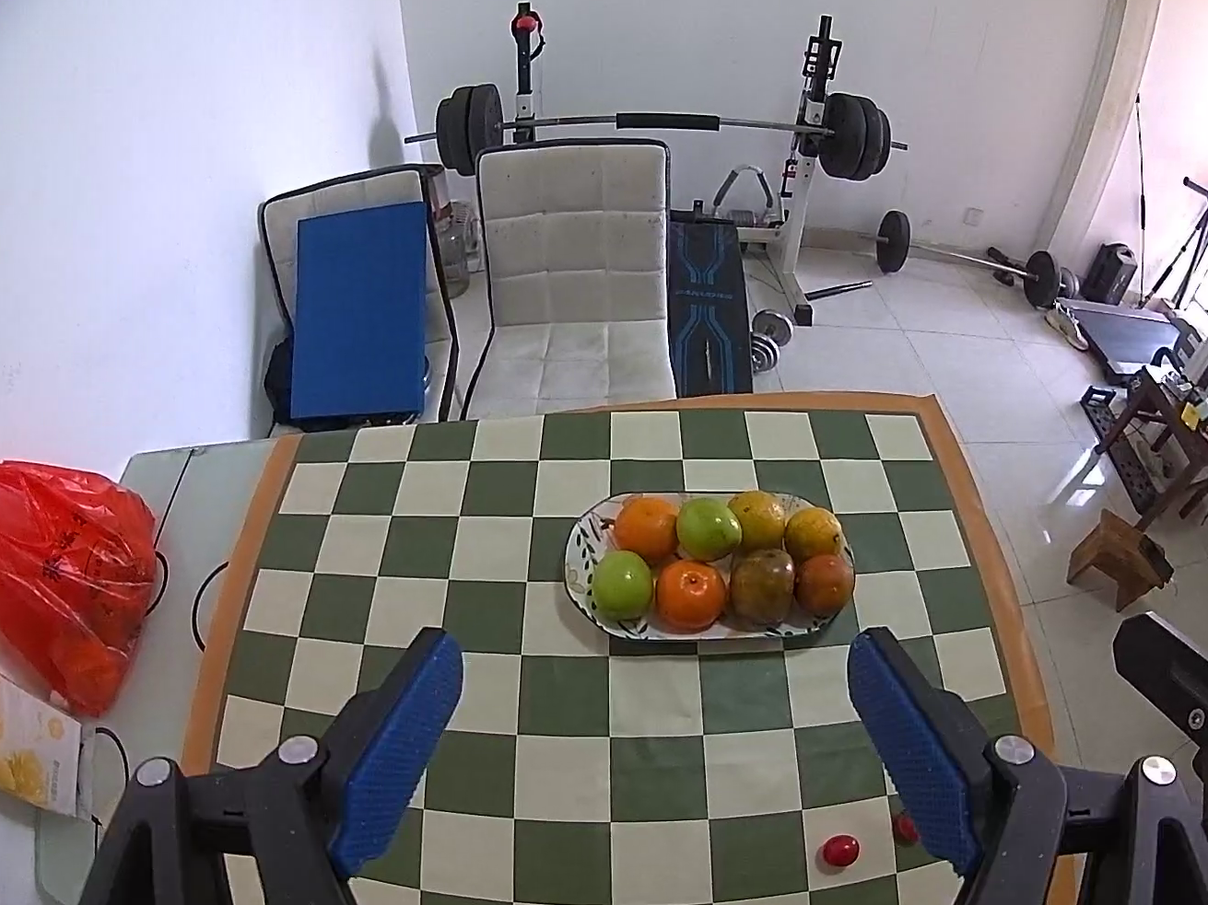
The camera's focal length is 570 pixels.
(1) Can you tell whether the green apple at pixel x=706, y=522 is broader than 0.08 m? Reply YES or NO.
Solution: NO
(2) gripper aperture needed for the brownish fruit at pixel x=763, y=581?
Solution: Around 0.055 m
